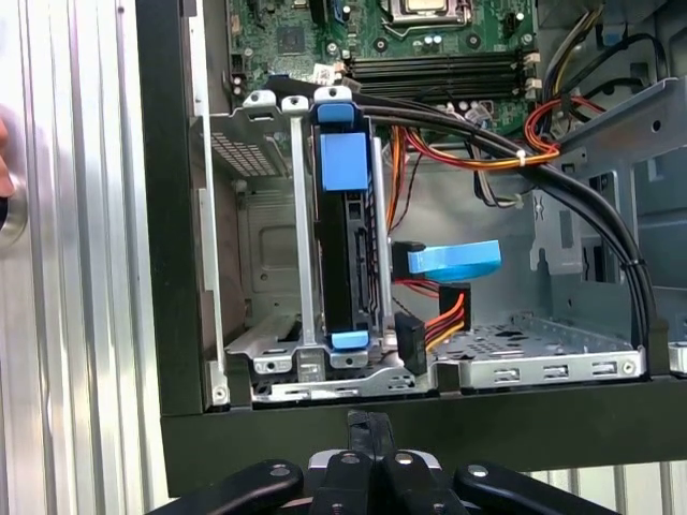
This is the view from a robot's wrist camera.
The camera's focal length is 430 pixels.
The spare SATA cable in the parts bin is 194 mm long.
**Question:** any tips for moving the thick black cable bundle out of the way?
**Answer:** Lift the bundle gently as a whole and don't tug on the thin coloured wires next to it.

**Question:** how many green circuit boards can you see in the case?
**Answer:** There's one green board, at the top.

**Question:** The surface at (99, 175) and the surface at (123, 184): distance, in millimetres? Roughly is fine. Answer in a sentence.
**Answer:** A straight line from the surface at (99, 175) to the surface at (123, 184) would be 22 millimeters long.

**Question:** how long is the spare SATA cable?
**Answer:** 194 mm

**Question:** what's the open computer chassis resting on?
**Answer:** a ribbed metal surface

